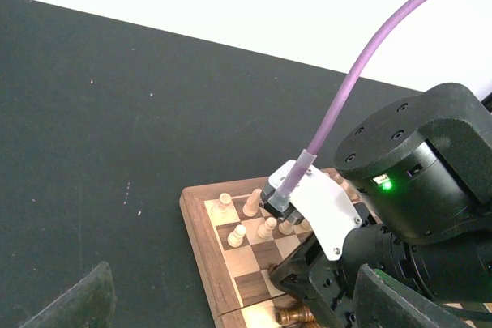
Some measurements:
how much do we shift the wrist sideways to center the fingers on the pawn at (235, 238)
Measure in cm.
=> I'd say 0.2 cm left.
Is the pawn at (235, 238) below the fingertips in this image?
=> No.
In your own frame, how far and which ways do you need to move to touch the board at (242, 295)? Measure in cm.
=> 0.6 cm right, 16.6 cm down and 15.5 cm forward from the fingertips.
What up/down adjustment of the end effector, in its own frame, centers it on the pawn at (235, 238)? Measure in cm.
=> For the arm to point straight at the pawn at (235, 238), its up/down shift in the gripper's own frame is 12.9 cm down.
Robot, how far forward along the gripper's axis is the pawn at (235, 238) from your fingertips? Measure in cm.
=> Around 19.6 cm to go.
